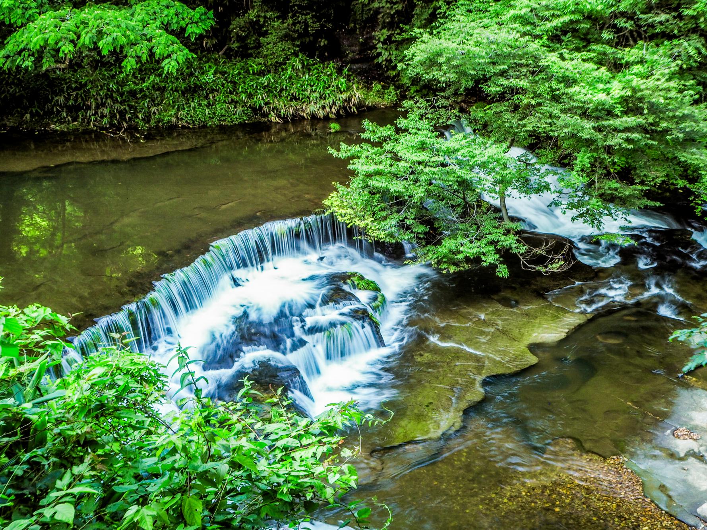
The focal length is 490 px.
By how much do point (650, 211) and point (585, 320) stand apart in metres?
5.75

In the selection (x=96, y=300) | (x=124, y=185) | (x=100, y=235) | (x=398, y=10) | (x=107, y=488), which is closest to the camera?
(x=107, y=488)

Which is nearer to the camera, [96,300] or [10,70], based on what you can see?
[96,300]

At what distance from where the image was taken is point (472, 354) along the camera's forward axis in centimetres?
762

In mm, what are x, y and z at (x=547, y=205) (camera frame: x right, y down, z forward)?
(4308, -1326, 10773)

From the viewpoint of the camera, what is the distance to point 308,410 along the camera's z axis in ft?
21.5

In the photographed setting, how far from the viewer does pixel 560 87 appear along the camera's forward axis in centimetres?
919

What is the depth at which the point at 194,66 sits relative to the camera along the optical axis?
14.9 m

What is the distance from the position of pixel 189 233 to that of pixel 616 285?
8.31m

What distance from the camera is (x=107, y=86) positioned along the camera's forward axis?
13.4 metres

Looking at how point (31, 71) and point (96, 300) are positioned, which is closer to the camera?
point (96, 300)

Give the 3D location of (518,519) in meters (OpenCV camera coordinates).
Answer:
(1.57, 2.42, 4.62)

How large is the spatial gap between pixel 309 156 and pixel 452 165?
513 cm

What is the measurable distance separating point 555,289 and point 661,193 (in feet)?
18.2

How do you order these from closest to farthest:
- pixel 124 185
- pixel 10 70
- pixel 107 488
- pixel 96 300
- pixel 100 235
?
pixel 107 488 < pixel 96 300 < pixel 100 235 < pixel 124 185 < pixel 10 70

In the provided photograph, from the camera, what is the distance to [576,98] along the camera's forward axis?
872cm

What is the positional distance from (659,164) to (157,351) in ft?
31.5

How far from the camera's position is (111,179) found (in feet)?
34.4

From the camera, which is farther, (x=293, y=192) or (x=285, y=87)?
(x=285, y=87)

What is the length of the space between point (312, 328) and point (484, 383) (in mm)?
2741

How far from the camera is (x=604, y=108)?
28.8ft

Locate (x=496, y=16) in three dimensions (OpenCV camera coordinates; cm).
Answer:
(338, -588, 1149)

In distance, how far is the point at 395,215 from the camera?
8.51 metres
